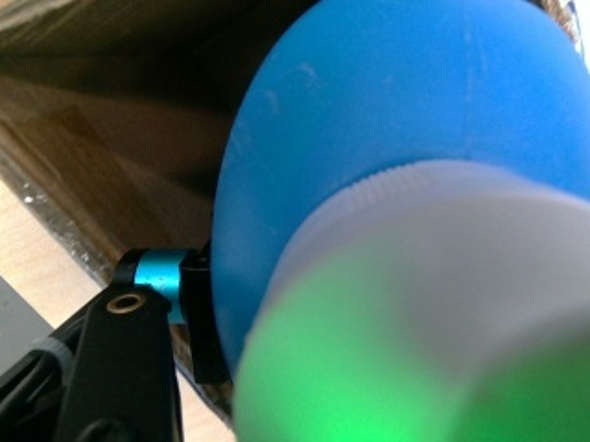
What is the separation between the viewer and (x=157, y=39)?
14.7 cm

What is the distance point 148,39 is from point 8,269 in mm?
237

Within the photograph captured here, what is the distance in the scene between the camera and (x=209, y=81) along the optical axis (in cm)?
21.7

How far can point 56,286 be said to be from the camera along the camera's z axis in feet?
0.983

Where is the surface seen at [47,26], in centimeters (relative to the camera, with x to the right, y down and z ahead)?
(-4.7, -3.7, 8.0)

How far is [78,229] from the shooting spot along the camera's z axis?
7.9cm

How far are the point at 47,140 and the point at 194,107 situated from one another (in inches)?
3.85

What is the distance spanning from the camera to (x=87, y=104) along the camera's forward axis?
0.101m

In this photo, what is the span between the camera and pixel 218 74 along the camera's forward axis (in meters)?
0.224

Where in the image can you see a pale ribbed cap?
(450, 229)

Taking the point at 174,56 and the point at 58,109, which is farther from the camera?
the point at 174,56

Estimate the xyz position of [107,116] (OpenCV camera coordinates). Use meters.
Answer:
(-0.048, -0.027, 0.107)

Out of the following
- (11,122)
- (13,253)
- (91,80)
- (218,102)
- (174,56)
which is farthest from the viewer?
(13,253)

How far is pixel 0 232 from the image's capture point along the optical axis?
0.285m

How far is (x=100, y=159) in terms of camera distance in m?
0.095

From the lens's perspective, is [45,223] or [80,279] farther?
[80,279]

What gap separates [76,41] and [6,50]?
20mm
